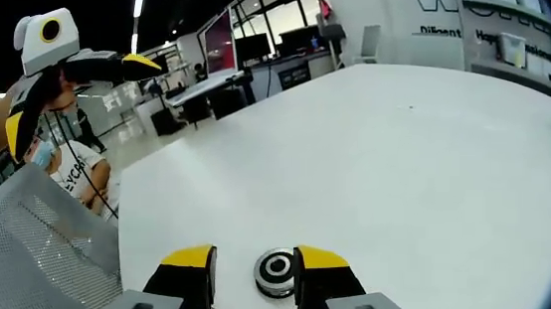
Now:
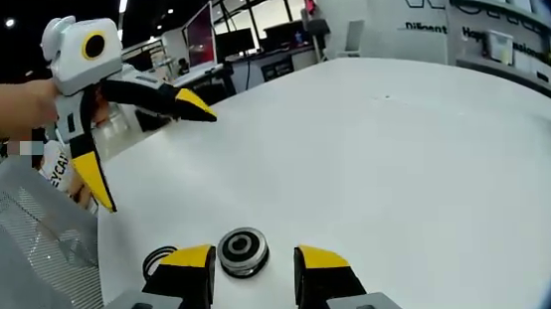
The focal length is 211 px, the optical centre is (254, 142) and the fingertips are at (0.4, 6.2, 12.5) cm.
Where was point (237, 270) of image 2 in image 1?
[273, 291]
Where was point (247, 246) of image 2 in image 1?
[285, 268]
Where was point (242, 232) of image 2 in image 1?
[280, 253]
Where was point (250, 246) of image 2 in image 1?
[288, 268]
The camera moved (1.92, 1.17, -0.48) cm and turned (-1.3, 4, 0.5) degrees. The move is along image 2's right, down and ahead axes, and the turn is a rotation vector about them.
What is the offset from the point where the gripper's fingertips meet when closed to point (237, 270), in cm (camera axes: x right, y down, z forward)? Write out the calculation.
Same point in image 1: (273, 291)
Lens distortion: too large to triangulate
Depth ~ 14.4 cm
Right of the camera ~ -1.4 cm
Down from the camera ~ 10.1 cm
From the fingertips = (right, down, depth) - fingertips = (-1.4, 10.1, 14.4) - (0.4, 6.2, 12.5) = (-1.8, 3.9, 1.9) cm
Is that point where the fingertips would close? no
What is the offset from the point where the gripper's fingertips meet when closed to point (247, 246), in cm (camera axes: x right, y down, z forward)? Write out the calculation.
Same point in image 1: (285, 268)
Lens distortion: too large to triangulate
Depth ~ 15.4 cm
Right of the camera ~ -0.6 cm
Down from the camera ~ 8.3 cm
From the fingertips = (right, down, depth) - fingertips = (-0.6, 8.3, 15.4) - (0.4, 6.2, 12.5) = (-1.0, 2.1, 2.9) cm
Is that point where the fingertips would close? no
